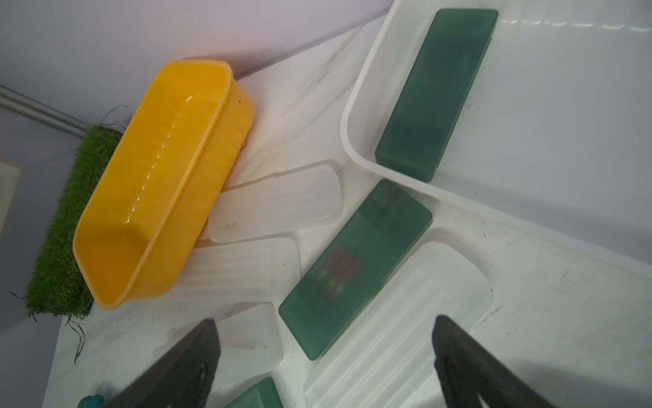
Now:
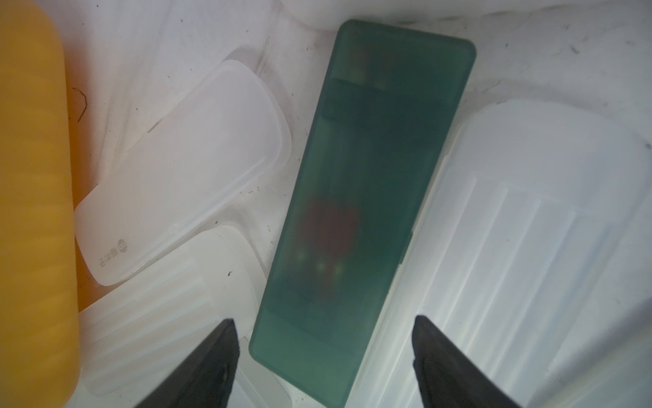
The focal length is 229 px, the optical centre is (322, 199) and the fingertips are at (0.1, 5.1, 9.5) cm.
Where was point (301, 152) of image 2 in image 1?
[344, 222]
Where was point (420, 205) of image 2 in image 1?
[389, 272]
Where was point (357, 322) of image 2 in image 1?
[339, 316]
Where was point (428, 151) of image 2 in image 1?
[400, 249]
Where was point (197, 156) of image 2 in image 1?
[291, 199]
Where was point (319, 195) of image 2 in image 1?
[344, 247]
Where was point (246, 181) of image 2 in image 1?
[312, 223]
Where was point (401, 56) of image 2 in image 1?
[402, 204]
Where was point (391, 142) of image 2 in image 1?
[386, 237]
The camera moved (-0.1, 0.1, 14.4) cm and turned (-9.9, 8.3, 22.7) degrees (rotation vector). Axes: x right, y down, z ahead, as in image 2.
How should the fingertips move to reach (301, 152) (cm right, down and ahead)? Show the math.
In image 1: (344, 222)
Lens distortion: small, but non-square pixels can throw off triangulation
Depth ≈ 15.6 cm
Right of the camera ≈ -1.4 cm
Down from the camera ≈ -3.0 cm
Offset = (right, down, depth) − fingertips = (-1.4, -3.0, 15.6) − (0.1, 5.1, 9.5) = (-1.5, -8.1, 6.1) cm
Is that point where the fingertips would close? no
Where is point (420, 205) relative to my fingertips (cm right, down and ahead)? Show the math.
In image 1: (389, 272)
Lens distortion: small
Without the rotation = (389, 272) rotated by (9.9, -8.3, -22.7) degrees = (367, 207)
Disparity in x = 367 − 420 = -53 px
Pixels from centre = 367 − 322 = 45 px
Depth = (focal length × move right − pixels from centre × move ahead) / disparity = (229 × (-0.1) − 45 × 14.4) / (-53) = (-22.9 − 648) / (-53) = -670.9 / (-53) = 12.7 cm
Right of the camera = (x − centre x) × depth / focal length = (420 − 322) × 12.7 / 229 = 5.4 cm
Down from the camera = (y − centre y) × depth / focal length = (205 − 199) × 12.7 / 229 = 0.3 cm
Offset = (right, down, depth) − fingertips = (5.4, 0.3, 12.7) − (0.1, 5.1, 9.5) = (5.3, -4.8, 3.2) cm
Is that point where the fingertips would close? no
